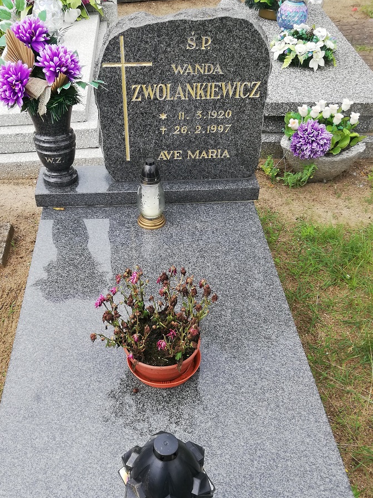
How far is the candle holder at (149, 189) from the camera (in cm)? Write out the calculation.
Opposite edges: (150, 158), (151, 229)
True size ~ 24.8 cm
Apparent size = sqrt((151 - 150)**2 + (229 - 158)**2) = 71 px
Focal length ~ 520 px
Distance = focal length * true size / apparent size = 520 * 24.8 / 71 = 181.6 cm
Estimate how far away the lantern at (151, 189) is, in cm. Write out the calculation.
Opposite edges: (150, 158), (151, 229)
True size ~ 24.8 cm
Apparent size = sqrt((151 - 150)**2 + (229 - 158)**2) = 71 px
Distance = focal length * true size / apparent size = 520 * 24.8 / 71 = 181.6 cm
